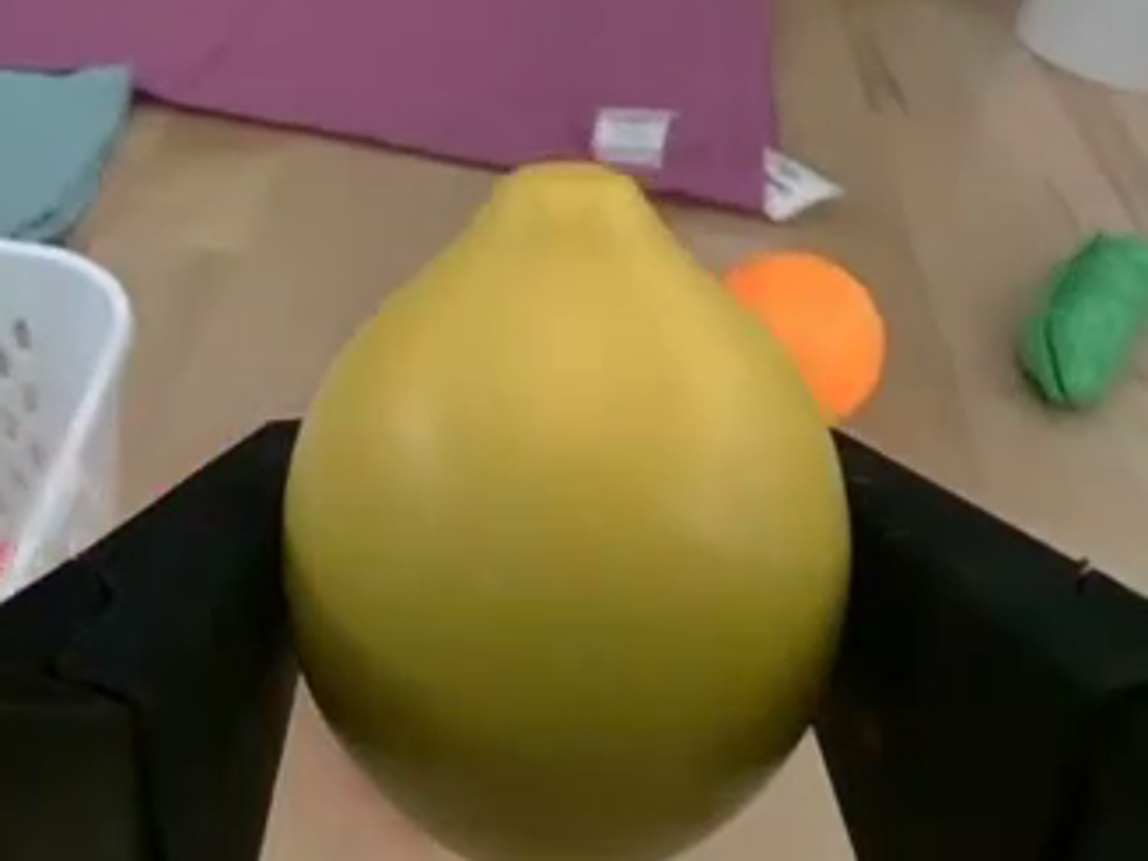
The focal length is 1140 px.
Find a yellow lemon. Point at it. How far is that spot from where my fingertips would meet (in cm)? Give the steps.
Where the fingertips would meet: at (550, 482), depth ~ 11.0 cm
Yellow lemon: at (565, 523), depth ~ 6.6 cm
Ahead = object depth - fingertip depth = 6.6 - 11.0 = -4.4 cm
Right of the fingertips ~ -0.3 cm
Down from the fingertips ~ -0.5 cm
Distance = sqrt(ahead**2 + right**2 + down**2) = sqrt((-4.4)**2 + (-0.3)**2 + (-0.5)**2) = 4.4 cm
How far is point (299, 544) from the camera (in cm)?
7.8
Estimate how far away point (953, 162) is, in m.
0.47
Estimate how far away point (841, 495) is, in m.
0.09
